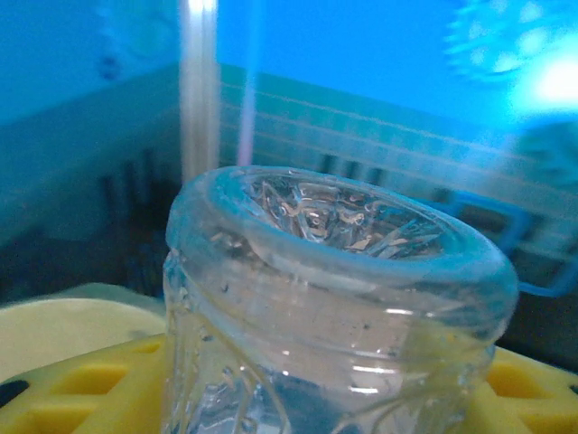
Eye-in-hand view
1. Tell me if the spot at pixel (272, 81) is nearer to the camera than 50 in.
Yes.
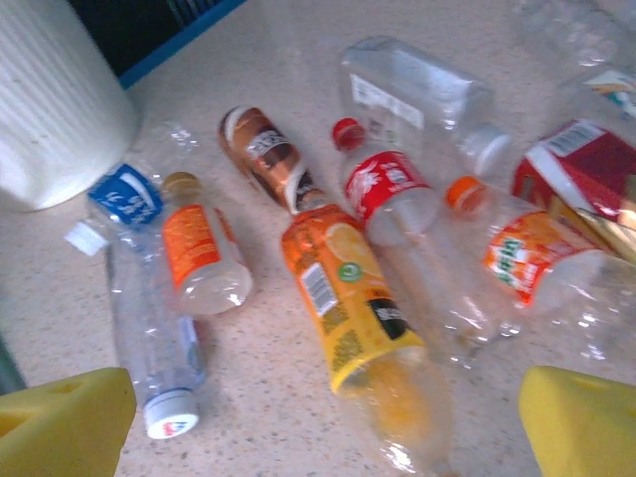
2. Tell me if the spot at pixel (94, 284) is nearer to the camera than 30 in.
Yes.
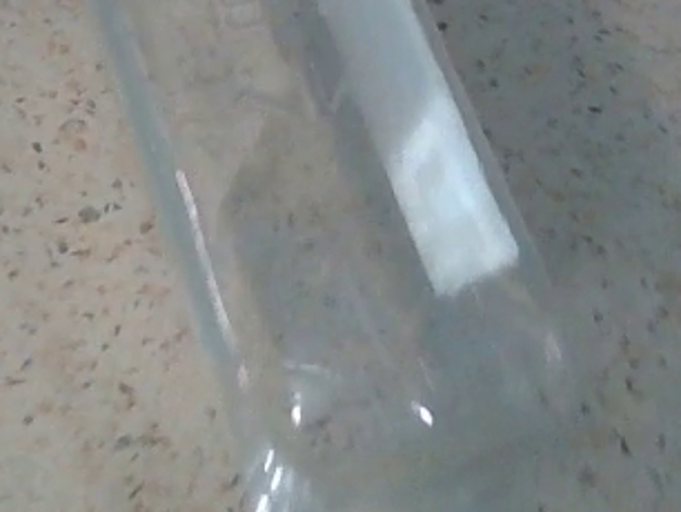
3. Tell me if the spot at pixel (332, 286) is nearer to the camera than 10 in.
Yes.
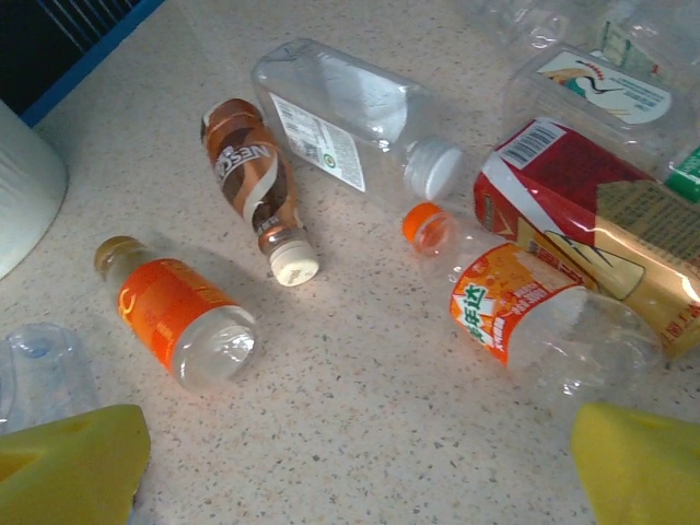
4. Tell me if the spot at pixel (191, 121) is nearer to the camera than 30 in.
Yes.
